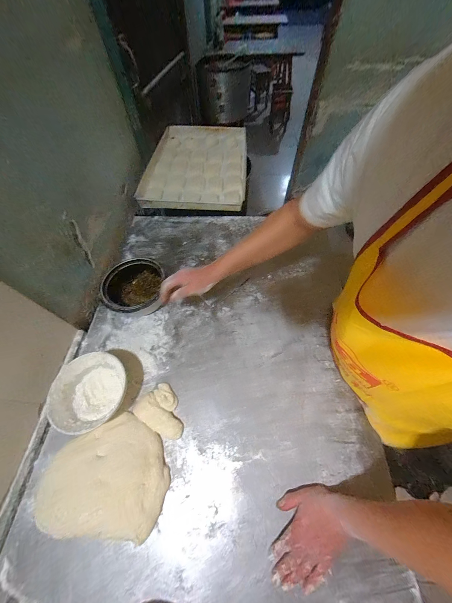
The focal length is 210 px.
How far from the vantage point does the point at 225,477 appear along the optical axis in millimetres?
454

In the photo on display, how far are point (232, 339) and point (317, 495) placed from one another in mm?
366

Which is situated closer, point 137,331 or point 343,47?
point 137,331

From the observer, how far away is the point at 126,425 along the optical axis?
0.488 meters

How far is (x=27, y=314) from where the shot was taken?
486mm

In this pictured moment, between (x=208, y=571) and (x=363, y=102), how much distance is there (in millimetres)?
2185

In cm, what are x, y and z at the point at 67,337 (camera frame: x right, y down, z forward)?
(-42.5, 9.7, 57.7)

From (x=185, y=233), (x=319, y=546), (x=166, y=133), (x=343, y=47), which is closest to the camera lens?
(x=319, y=546)

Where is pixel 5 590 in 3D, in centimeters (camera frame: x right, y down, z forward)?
(-39.7, 52.0, 38.6)

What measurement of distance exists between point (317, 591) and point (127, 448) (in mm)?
426

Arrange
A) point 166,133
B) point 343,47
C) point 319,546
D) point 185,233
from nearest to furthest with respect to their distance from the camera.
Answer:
point 319,546, point 185,233, point 166,133, point 343,47

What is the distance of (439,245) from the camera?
20.0 centimetres

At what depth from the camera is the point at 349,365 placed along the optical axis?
40.5 cm

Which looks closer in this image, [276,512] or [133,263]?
[276,512]

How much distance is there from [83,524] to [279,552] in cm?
36.4

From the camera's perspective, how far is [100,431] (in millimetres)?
482

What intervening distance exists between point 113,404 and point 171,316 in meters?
0.268

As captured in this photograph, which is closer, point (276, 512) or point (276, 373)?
point (276, 512)

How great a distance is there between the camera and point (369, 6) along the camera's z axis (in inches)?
39.82

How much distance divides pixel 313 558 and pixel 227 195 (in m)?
1.017

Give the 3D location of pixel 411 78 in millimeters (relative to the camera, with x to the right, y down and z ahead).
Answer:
(174, -209, 201)

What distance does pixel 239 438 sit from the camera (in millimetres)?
489

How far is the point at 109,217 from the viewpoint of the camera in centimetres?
81.8
